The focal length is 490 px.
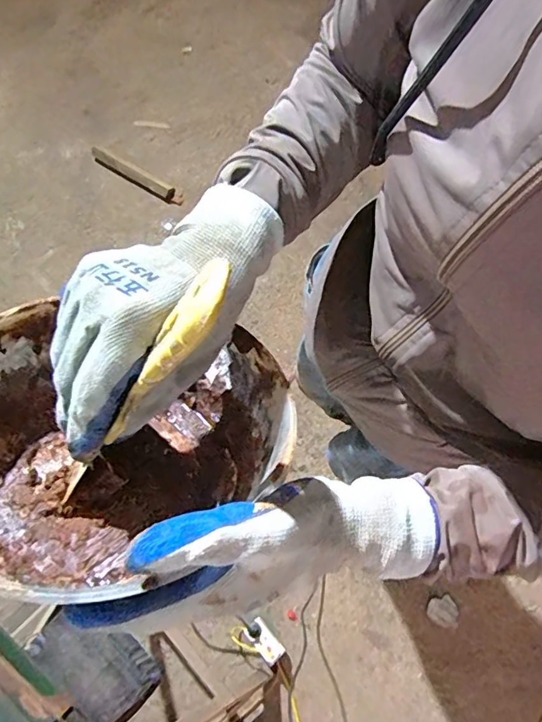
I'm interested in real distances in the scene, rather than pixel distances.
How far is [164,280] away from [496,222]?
15.8 centimetres

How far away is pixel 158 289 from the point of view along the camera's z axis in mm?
251

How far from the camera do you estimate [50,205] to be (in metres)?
1.470

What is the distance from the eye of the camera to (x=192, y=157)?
58.25 inches

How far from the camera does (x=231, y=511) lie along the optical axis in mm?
230

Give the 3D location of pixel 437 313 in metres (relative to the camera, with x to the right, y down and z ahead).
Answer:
(0.105, -0.030, 0.306)

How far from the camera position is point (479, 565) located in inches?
10.61

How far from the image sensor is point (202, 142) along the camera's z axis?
4.870 ft

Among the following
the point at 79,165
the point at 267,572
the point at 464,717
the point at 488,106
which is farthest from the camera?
the point at 79,165

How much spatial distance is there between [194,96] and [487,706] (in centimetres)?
186.0

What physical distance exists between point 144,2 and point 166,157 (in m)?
0.572

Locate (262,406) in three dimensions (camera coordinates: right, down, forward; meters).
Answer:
(-0.005, 0.031, 0.337)

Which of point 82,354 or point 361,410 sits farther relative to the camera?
point 361,410

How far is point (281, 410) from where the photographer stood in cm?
31.3

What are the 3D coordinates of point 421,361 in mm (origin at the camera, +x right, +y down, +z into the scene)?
(100, 1, 323)

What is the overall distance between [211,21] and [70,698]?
5.857 ft

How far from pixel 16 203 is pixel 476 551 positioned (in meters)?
1.597

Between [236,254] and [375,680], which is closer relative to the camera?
[236,254]

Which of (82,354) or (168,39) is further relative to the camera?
(168,39)

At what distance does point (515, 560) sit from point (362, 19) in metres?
0.331

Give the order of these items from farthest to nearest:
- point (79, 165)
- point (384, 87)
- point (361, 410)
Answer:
point (79, 165)
point (361, 410)
point (384, 87)

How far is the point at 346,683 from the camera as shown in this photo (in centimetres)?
124.4

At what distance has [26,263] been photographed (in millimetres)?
1396
